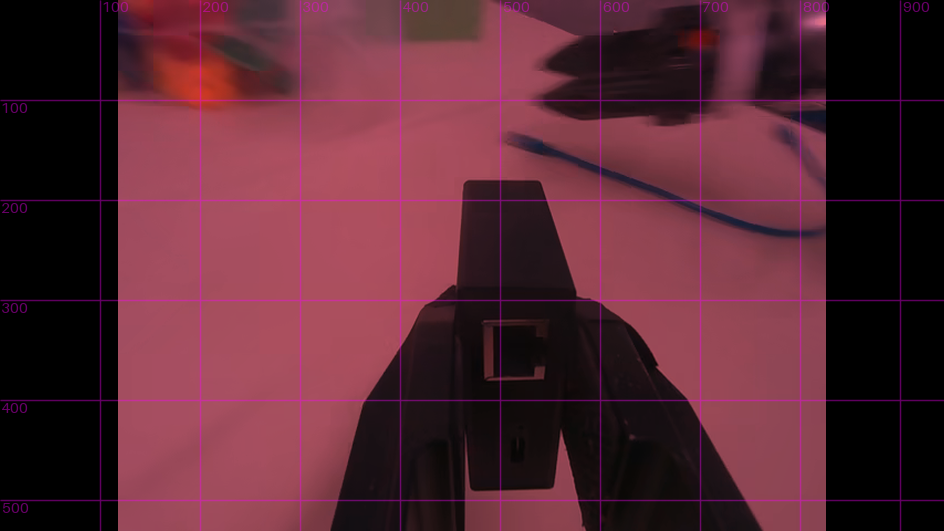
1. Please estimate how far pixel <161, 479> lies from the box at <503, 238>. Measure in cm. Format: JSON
{"estimate_cm": 13.9}
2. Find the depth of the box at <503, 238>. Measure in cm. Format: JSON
{"estimate_cm": 9.0}
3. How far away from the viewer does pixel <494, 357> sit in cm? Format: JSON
{"estimate_cm": 7.7}
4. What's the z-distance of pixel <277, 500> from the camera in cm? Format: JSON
{"estimate_cm": 14.0}
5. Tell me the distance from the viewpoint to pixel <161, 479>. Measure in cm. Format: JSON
{"estimate_cm": 13.9}
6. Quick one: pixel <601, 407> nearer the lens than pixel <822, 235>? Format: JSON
{"estimate": true}
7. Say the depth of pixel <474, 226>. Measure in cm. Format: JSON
{"estimate_cm": 9.4}
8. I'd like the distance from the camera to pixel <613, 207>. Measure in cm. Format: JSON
{"estimate_cm": 28.8}
